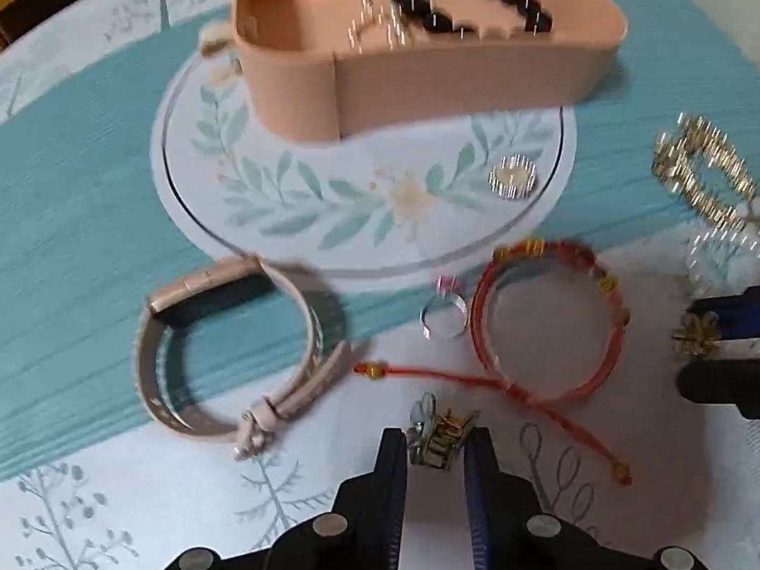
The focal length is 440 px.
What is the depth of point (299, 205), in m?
0.160
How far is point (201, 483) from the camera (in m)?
0.131
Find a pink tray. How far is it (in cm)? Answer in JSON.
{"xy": [431, 79], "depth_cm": 15.0}
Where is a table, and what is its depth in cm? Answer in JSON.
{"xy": [76, 491], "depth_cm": 12.2}
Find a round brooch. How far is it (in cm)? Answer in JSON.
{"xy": [512, 179], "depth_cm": 17.1}
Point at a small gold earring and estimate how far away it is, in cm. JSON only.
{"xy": [439, 432], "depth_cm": 14.0}
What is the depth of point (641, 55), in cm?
21.3
